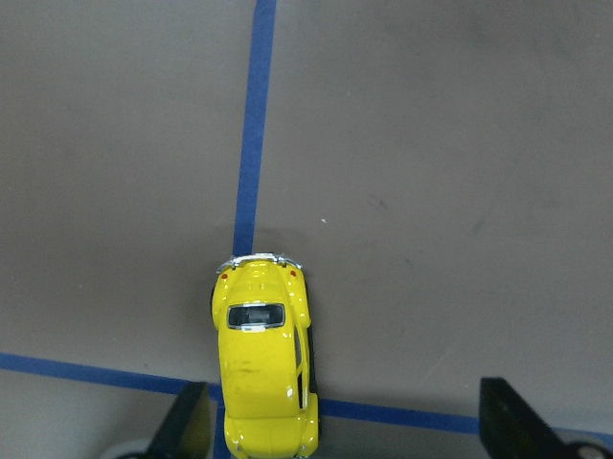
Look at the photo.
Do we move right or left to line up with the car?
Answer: left
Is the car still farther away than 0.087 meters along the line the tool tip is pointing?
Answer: No.
